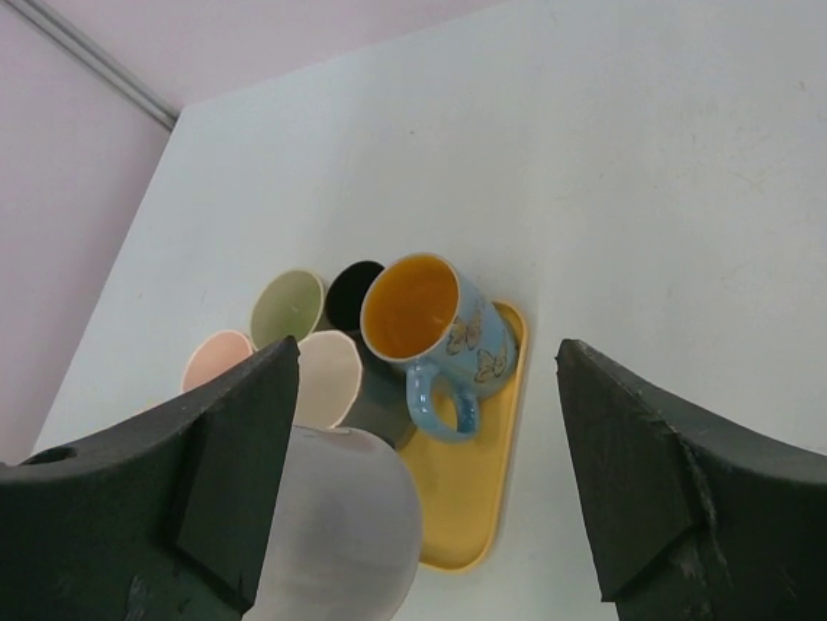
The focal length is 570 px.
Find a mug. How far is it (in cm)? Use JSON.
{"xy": [430, 322], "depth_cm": 48.3}
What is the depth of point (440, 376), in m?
0.41
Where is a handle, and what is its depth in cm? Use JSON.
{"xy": [420, 373], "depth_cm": 39.0}
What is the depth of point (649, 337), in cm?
42.9
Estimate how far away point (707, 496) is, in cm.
6.9
